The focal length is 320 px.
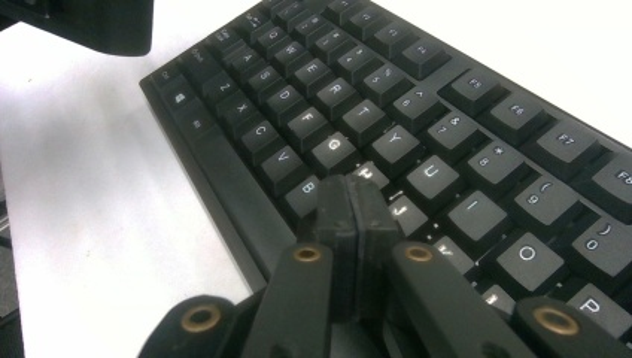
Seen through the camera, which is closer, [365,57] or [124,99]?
[365,57]

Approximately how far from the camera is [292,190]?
0.406 ft

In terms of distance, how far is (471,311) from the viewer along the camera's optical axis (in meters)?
0.053

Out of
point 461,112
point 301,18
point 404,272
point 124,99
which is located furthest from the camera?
point 124,99

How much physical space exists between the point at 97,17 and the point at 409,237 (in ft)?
0.509

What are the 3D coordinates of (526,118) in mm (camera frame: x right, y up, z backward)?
(76, 22, -115)

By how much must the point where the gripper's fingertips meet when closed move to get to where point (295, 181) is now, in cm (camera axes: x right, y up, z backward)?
(-1.6, 0.8, -1.4)

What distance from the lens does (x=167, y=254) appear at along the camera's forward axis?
143 mm

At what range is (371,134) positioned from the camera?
0.129 m

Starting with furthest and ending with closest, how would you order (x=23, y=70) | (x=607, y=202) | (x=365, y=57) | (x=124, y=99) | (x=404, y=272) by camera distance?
1. (x=23, y=70)
2. (x=124, y=99)
3. (x=365, y=57)
4. (x=607, y=202)
5. (x=404, y=272)

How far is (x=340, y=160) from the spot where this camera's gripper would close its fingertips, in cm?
2.0

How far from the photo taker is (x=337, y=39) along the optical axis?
15.8cm

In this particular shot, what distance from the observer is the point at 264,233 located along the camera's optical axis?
4.70 inches

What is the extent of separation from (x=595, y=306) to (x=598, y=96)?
0.333 feet

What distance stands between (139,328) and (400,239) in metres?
0.114

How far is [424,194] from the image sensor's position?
4.35 inches

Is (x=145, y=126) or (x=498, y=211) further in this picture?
(x=145, y=126)

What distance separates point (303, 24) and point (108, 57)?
15.5 centimetres

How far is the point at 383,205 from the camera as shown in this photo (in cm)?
8.4

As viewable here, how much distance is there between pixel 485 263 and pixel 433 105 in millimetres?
62

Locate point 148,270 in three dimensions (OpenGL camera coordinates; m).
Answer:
(-0.073, -0.040, -0.141)

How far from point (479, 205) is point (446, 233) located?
0.014m

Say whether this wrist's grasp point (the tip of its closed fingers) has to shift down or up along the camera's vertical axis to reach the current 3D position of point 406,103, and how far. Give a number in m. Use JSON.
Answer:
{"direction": "up", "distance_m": 0.039}

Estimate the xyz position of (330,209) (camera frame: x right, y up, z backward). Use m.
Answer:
(0.004, -0.007, -0.081)

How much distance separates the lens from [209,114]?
157 millimetres

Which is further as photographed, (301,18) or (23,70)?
(23,70)

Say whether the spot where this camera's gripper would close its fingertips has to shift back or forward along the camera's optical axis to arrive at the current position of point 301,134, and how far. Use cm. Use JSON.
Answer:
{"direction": "forward", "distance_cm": 2.2}
